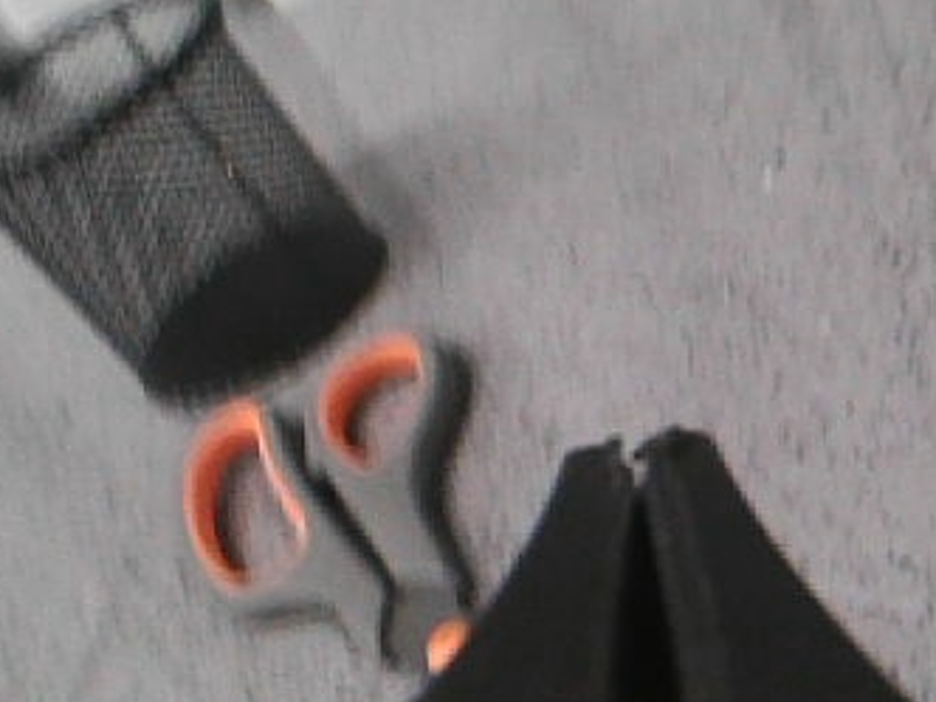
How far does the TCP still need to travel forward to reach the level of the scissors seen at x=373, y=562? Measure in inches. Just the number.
6.3

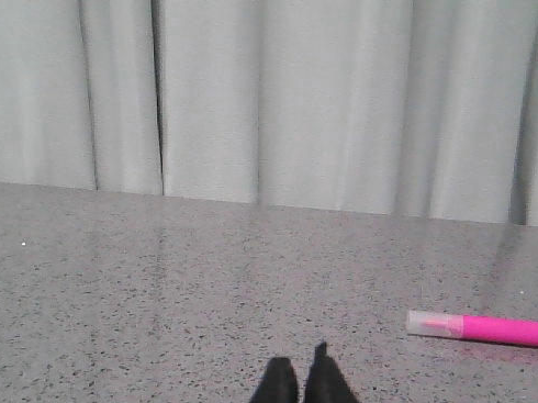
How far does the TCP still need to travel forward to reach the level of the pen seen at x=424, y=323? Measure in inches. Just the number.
8.5

